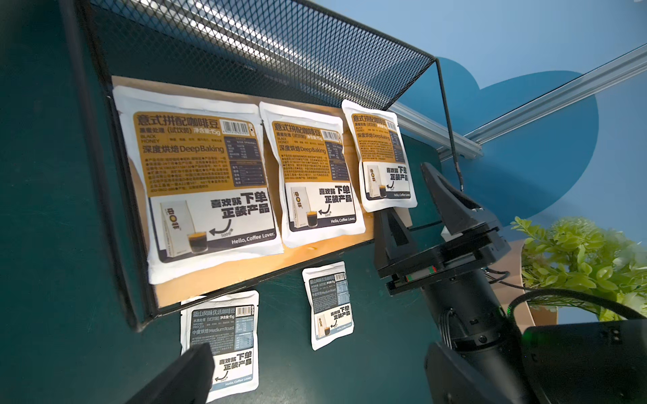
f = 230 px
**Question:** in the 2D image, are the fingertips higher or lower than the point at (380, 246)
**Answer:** In the 2D image, the fingertips appear lower than the point at (380, 246).

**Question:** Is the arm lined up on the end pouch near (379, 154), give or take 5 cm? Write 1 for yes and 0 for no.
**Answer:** 0

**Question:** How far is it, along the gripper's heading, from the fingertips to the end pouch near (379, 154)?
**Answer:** 20.6 cm or so.

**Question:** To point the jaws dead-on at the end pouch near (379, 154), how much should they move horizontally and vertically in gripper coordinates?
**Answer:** Move 7.0 cm to the right and 2.1 cm up.

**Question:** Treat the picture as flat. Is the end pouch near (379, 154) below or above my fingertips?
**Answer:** In the picture, the end pouch near (379, 154) is above the fingertips.

